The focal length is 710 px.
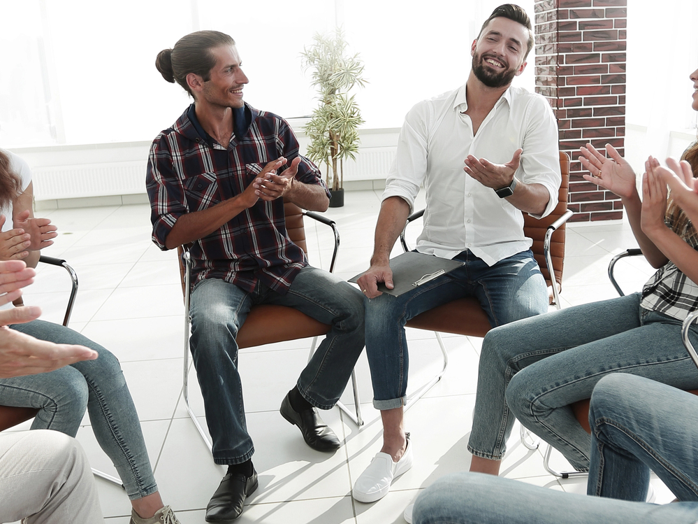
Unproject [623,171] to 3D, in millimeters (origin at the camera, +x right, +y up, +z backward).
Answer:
(680, 227, -1823)

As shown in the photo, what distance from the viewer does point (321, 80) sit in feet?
21.5

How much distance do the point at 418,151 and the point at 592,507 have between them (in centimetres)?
165

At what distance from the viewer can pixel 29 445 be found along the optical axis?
1.32 meters

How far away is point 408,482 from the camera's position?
2.16m

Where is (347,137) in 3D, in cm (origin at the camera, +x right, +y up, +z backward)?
(-2, 114, -648)

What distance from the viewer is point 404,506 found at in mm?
2029

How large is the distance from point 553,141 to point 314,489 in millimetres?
1412

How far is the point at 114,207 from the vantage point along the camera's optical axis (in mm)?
7135

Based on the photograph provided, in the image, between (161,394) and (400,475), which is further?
(161,394)

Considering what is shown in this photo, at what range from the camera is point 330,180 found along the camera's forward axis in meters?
6.67

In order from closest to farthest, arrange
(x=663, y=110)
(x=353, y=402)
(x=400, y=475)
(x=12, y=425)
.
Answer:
(x=12, y=425)
(x=400, y=475)
(x=353, y=402)
(x=663, y=110)

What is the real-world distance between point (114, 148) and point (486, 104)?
5.30 meters

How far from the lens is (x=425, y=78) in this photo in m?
7.32

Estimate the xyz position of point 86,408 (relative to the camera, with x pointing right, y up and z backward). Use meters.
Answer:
(-0.72, -0.40, -1.89)

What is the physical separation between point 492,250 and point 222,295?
0.89m

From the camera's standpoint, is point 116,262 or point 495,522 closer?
point 495,522

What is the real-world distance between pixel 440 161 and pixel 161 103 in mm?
5324

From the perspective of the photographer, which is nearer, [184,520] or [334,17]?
[184,520]

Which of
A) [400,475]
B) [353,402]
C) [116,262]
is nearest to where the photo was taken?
[400,475]

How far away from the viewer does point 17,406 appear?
66.5 inches

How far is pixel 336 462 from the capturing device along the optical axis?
7.52ft

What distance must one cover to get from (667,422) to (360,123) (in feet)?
18.0
